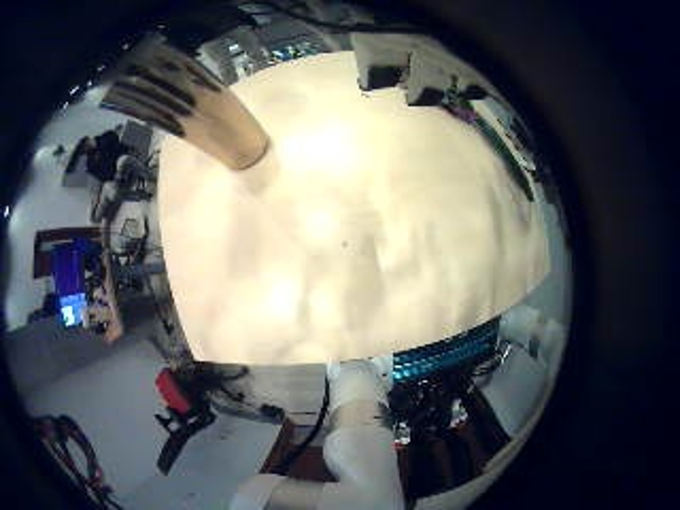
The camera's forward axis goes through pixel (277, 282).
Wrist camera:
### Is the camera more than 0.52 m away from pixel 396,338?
no

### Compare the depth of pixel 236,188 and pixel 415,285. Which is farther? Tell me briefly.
My answer is pixel 236,188.

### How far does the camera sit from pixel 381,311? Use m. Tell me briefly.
The camera is 0.230 m from pixel 381,311.

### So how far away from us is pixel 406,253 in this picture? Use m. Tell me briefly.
Roughly 0.205 m.

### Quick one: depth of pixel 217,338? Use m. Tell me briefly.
It's roughly 0.359 m from the lens.

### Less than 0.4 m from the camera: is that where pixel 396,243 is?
yes

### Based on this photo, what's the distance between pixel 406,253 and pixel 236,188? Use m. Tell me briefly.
It comes to 0.334 m.

